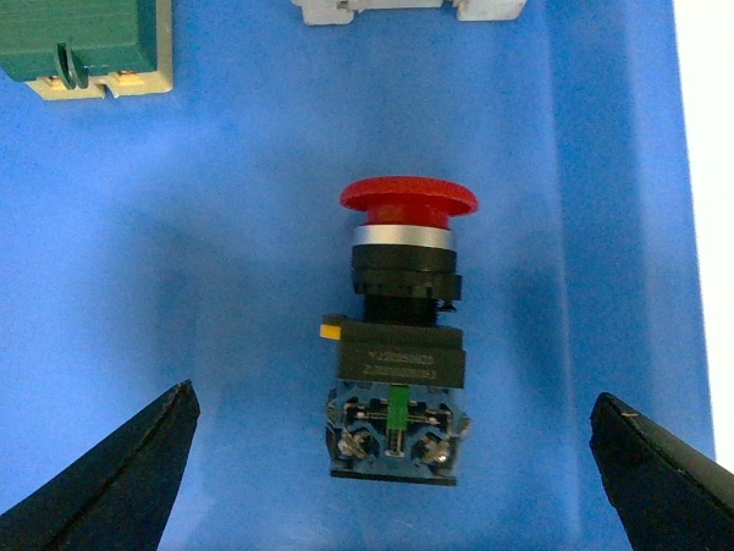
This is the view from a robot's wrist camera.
Question for the scene: gripper goes 200 mm ahead in its facing direction — is the white breaker at <327, 4> still beyond it? Return JSON.
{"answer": false}

What is the separation between the fingertips and the blue tray at <149, 242> in mm? Return JSON.
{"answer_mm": 99}

In the wrist camera image, what side-to-side and up-down translation aligns the tool tip with the white breaker at <327, 4> in mm? Return JSON. Use signs: + is right and up.
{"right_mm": -13, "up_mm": 70}

